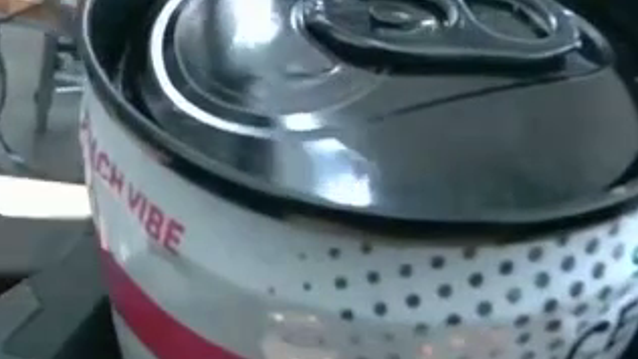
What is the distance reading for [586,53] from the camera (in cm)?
7.9

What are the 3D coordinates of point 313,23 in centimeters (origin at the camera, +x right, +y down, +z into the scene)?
(-0.1, -1.9, 7.7)

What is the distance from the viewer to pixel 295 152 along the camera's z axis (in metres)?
0.067

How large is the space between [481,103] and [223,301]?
35mm

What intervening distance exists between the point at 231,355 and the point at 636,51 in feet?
0.193

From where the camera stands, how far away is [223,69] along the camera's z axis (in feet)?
0.241

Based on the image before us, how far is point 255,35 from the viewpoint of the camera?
0.077 m

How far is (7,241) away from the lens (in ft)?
0.536

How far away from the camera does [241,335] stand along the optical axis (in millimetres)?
63

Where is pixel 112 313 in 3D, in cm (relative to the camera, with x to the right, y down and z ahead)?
(-2.4, 1.5, 7.6)

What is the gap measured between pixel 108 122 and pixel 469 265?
0.035m

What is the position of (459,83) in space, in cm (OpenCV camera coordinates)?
(1.6, -1.1, 7.4)

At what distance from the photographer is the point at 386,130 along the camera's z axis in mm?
70

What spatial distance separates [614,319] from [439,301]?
0.75 inches

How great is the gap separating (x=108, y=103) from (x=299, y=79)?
2.3 centimetres

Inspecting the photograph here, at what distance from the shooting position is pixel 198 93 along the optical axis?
7.1 cm

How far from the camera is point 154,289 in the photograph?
0.064 metres
